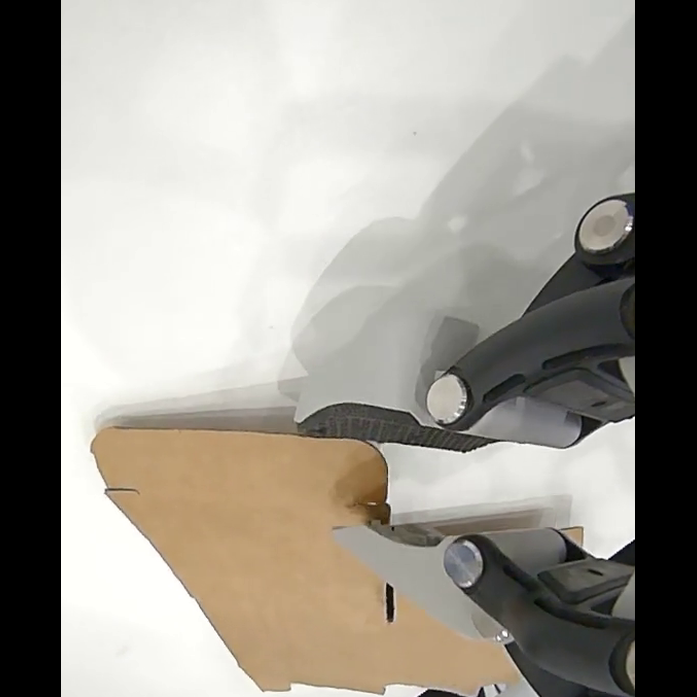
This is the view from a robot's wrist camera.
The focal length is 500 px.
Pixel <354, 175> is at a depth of 95 mm.
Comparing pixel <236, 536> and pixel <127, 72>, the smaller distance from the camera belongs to pixel <127, 72>.
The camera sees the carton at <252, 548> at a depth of 160 mm.
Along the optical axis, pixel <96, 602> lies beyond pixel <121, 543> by 26 mm.
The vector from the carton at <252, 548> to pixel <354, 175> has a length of 124 mm.
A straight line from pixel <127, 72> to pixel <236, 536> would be 129 mm long.
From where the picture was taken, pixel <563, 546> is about 84 mm away.
